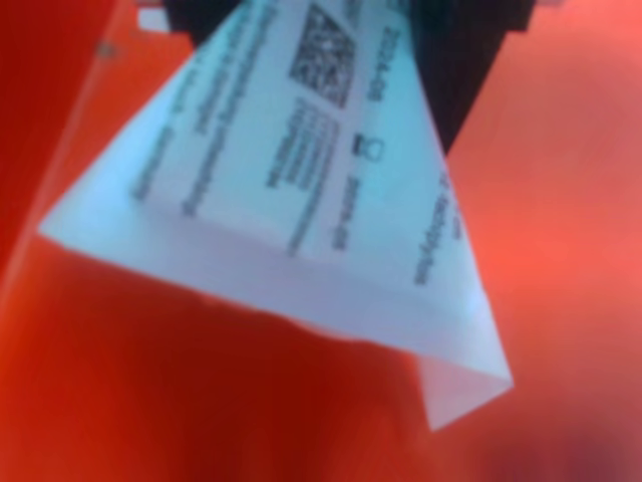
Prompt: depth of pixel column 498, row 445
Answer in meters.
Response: 0.107 meters.

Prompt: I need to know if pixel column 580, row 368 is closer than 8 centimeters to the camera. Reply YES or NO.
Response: NO.

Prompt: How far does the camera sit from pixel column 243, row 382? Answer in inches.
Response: 4.5 inches.

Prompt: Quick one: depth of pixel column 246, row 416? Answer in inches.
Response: 4.3 inches.

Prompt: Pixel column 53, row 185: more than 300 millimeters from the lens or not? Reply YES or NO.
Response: NO.

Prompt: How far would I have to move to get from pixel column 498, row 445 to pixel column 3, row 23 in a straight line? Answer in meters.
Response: 0.123 meters.

